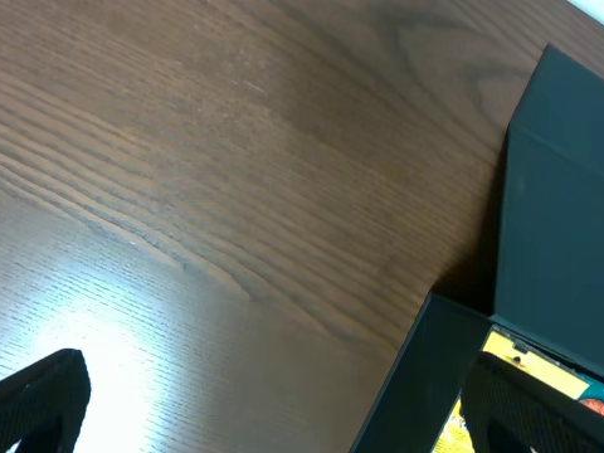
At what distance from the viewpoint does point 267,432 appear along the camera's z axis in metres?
0.35

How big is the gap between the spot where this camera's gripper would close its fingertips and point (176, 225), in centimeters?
24.2

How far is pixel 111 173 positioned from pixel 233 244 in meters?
0.11

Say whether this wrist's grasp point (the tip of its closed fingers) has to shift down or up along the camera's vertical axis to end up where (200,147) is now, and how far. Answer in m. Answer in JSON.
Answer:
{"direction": "up", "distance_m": 0.095}

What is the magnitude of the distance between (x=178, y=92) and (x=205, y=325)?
0.609ft

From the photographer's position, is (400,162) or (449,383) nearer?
(449,383)

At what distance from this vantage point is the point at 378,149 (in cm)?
34.7

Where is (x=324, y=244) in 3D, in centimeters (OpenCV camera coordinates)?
(1.8, 1.5, 34.4)

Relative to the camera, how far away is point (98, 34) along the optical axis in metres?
0.29

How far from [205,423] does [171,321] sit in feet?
0.30

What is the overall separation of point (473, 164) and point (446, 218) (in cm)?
5.3

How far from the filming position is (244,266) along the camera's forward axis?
331 millimetres

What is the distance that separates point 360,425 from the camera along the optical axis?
366 millimetres

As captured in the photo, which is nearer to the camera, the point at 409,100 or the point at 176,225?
the point at 176,225

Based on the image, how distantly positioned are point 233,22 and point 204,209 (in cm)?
14.7

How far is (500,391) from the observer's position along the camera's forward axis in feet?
0.27

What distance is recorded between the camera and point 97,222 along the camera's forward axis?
30.3 centimetres

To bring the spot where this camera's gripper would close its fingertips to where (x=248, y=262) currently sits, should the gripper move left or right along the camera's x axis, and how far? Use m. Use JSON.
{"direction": "left", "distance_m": 0.036}

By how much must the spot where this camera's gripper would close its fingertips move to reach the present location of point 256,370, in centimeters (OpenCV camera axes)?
(-3.1, 8.7, 24.6)

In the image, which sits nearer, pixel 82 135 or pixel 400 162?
pixel 82 135

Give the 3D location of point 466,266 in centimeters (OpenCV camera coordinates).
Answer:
(14.5, 3.5, 37.4)

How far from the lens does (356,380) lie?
1.185 ft

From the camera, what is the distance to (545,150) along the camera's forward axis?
14.87 inches

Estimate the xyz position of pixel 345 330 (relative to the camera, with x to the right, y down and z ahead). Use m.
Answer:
(0.037, 0.089, 0.355)
